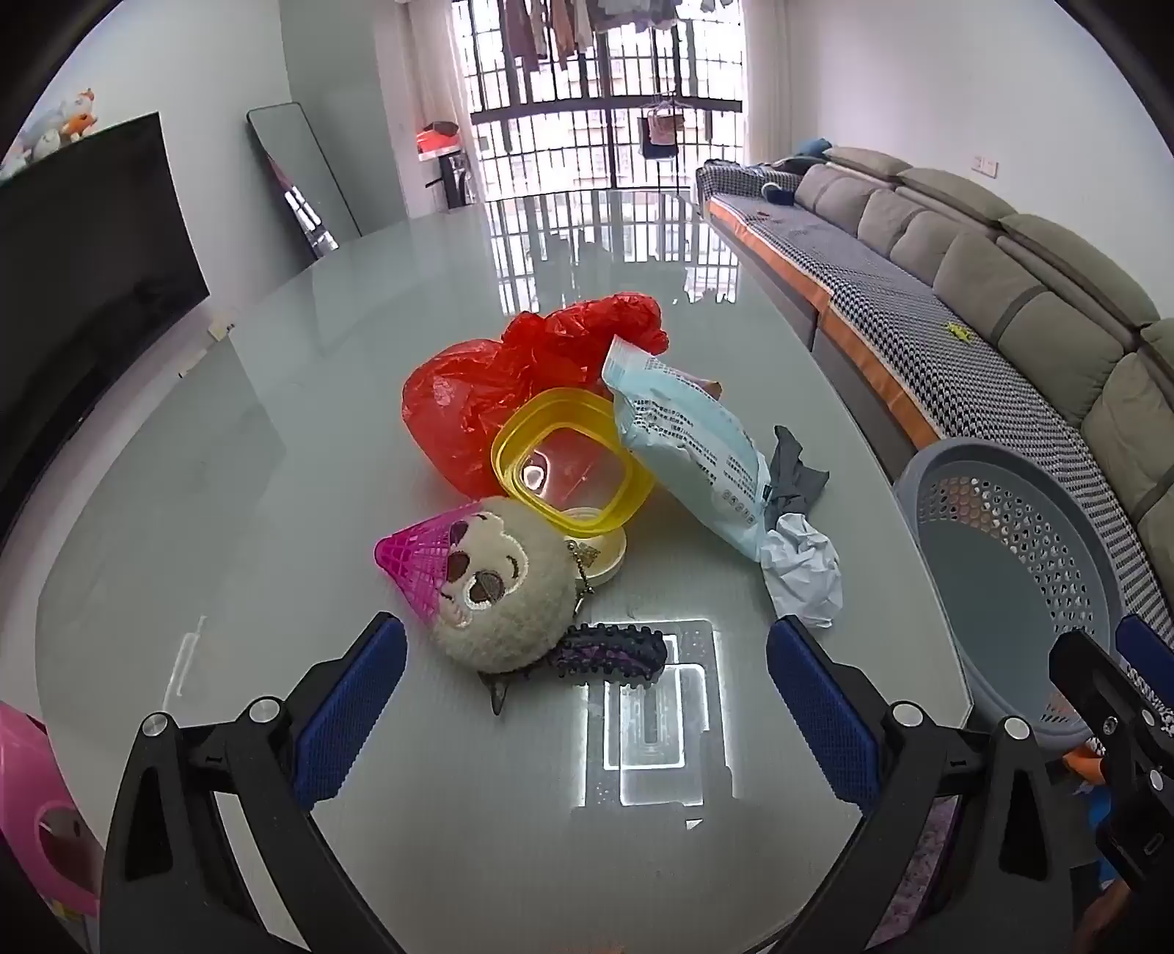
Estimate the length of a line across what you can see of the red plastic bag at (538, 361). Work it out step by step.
Physical size: about 12.7 cm
Opposite edges: (428, 457), (616, 294)
Apparent size = sqrt((616 - 428)^2 + (457 - 294)^2) = 249 px
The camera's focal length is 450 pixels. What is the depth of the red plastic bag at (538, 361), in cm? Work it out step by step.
Depth = focal length * physical size / apparent size = 450 * 12.7 / 249 = 23.0 cm
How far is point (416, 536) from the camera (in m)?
0.19
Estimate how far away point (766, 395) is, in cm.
29.8
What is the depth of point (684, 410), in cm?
18.2
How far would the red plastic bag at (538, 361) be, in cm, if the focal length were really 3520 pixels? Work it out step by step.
Depth = focal length * physical size / apparent size = 3520 * 12.7 / 249 = 179.5 cm
